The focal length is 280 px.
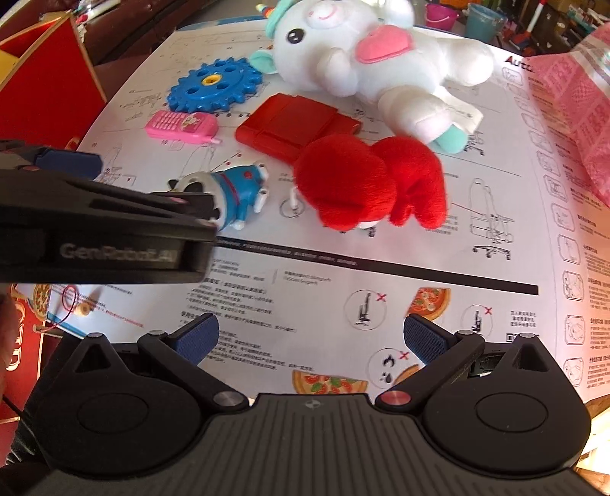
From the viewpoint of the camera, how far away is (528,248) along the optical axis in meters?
0.20

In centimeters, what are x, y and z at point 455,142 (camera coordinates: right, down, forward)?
(13.0, -9.6, 22.8)

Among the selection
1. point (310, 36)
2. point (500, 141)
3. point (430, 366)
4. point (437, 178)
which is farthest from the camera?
point (500, 141)

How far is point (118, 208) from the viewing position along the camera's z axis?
7.4 centimetres

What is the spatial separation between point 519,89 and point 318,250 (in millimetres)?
373

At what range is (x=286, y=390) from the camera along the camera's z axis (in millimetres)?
175

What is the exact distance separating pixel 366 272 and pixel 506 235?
130mm

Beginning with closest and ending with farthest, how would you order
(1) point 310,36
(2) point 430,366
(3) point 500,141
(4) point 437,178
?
(2) point 430,366 < (4) point 437,178 < (1) point 310,36 < (3) point 500,141

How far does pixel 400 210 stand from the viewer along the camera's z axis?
0.579 ft

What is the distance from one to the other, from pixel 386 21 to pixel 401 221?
0.700 feet

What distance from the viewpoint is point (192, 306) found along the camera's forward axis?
200 millimetres

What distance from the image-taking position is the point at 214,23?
39.8 cm

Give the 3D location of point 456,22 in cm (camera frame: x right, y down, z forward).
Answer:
(87.2, -137.4, 117.1)

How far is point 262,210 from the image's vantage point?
0.742 feet

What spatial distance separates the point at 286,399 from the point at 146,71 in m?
0.51

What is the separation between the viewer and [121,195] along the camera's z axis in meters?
0.08

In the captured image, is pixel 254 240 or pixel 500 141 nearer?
pixel 254 240

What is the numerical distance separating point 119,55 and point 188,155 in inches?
48.94

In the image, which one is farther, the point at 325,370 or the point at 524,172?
the point at 524,172

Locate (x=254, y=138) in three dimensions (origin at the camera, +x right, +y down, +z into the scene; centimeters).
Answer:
(-5.4, -9.7, 23.9)

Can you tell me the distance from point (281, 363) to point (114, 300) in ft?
0.53

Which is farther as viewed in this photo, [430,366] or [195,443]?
[430,366]

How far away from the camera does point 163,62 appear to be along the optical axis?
1.150 feet
